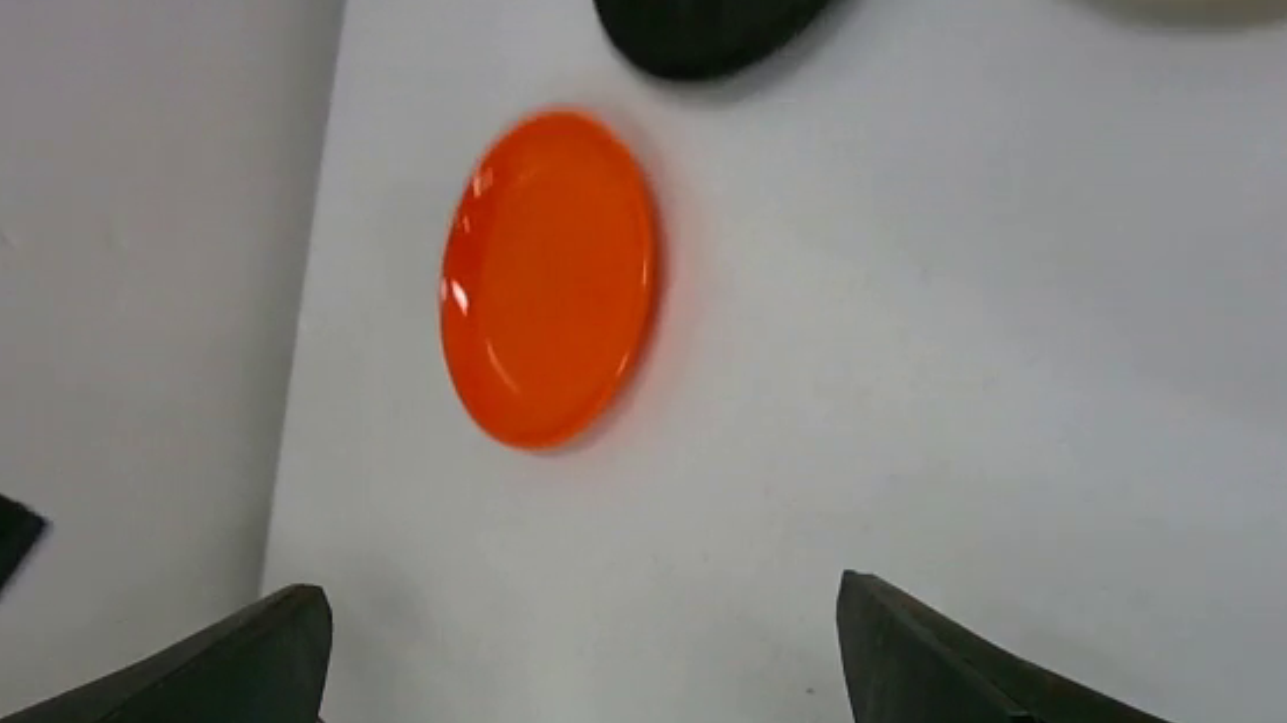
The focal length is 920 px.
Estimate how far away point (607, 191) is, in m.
0.392
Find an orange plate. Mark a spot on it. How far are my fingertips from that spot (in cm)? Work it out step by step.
Where the fingertips would meet: pixel (583, 600), depth ≈ 14.9 cm
Orange plate: pixel (551, 247), depth ≈ 42.4 cm
Forward = object depth - fingertip depth = 42.4 - 14.9 = 27.5 cm
Right of the fingertips ≈ -2.4 cm
Down from the fingertips ≈ -12.7 cm
Distance = √(forward² + right² + down²) = √(27.5² + (-2.4)² + (-12.7)²) = 30.4 cm
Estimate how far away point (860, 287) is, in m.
0.310
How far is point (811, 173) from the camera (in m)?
0.325
